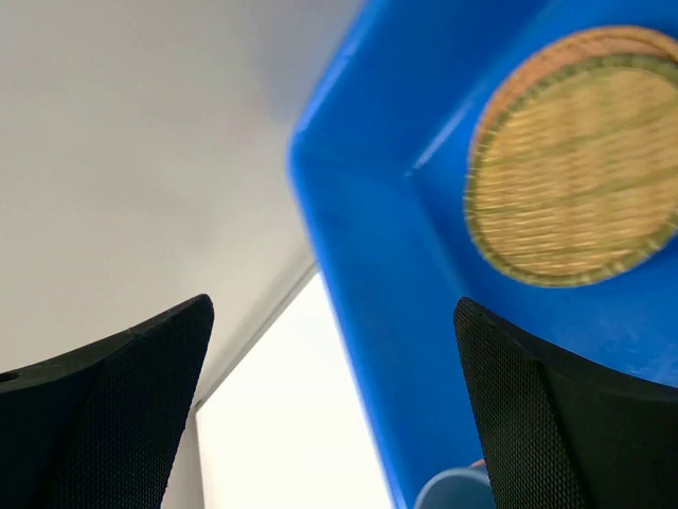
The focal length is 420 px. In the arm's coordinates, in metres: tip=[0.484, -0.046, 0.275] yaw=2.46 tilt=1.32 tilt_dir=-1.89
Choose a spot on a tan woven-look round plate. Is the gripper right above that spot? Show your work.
Tan woven-look round plate: pixel (573, 188)
Going straight down, the gripper lands at: (626, 334)
Gap right in the picture ≈ -0.007 m
Gap up in the picture ≈ 0.106 m
Picture right, in the arm's axes = (cos(yaw), sin(yaw)) = (cos(2.46), sin(2.46)) = (-0.777, 0.630)
Picture up, in the arm's axes = (-sin(yaw), cos(yaw)) = (-0.630, -0.777)
Move = gap right × picture right + gap up × picture up = -0.007 × (-0.777, 0.630) + 0.106 × (-0.630, -0.777) = (-0.061, -0.087) m
Goal = tip + move = (0.484, -0.046) + (-0.061, -0.087) = (0.423, -0.133) m
Distance to move = √((-0.061)² + (-0.087)²) = 0.106 m
Lined up (within 0.02 m)? 0.106 ≥ 0.02, so no
